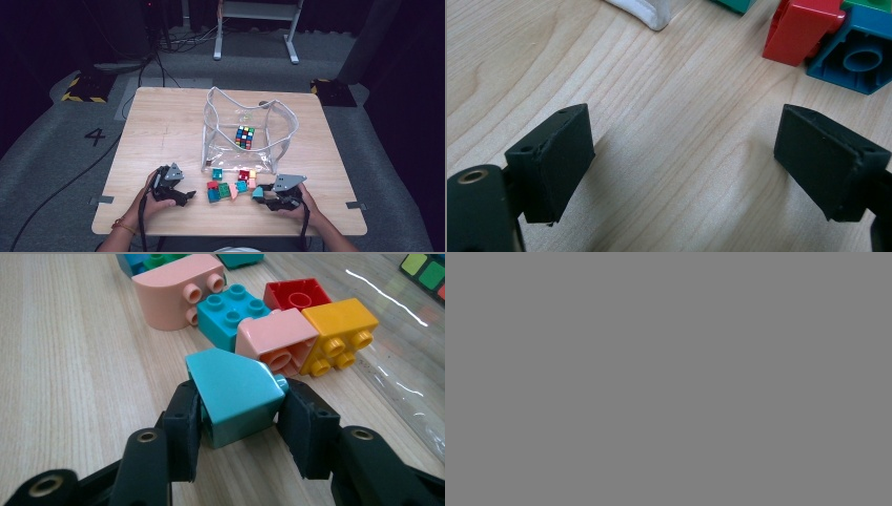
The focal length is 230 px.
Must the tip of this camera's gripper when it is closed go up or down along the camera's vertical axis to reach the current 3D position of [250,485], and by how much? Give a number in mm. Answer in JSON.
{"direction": "down", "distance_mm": 38}

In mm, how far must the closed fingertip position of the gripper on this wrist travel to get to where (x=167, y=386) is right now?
39

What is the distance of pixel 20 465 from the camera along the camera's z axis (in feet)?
0.326

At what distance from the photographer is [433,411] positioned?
118mm

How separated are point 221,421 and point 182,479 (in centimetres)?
2.3

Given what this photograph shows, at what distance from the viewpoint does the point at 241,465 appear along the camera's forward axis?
0.333 feet

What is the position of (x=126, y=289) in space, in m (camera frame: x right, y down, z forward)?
(-0.069, -0.066, 0.165)

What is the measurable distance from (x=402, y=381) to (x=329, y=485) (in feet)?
0.251

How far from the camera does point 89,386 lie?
121 millimetres

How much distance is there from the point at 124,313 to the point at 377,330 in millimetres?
167

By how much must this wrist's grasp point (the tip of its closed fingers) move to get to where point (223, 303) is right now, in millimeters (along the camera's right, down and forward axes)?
(-8, -50, 15)

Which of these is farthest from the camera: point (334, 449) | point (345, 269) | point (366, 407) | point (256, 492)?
point (345, 269)

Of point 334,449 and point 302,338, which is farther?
point 302,338

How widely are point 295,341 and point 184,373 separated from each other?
6.1cm

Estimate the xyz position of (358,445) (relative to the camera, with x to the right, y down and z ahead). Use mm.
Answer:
(37, 18, 61)

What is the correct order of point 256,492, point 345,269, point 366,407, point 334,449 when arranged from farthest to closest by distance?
1. point 345,269
2. point 366,407
3. point 256,492
4. point 334,449

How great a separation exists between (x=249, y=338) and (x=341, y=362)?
58mm

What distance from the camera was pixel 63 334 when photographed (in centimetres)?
14.1

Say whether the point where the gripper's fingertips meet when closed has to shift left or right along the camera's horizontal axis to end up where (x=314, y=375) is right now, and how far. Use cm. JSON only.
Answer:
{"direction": "right", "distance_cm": 4.1}

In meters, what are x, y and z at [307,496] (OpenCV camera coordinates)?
(0.036, 0.049, 0.096)

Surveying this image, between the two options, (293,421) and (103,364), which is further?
(103,364)

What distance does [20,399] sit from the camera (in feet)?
0.382

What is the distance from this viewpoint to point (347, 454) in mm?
62

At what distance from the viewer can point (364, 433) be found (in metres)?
0.065

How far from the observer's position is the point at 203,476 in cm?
9.9

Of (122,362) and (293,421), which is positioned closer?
(293,421)
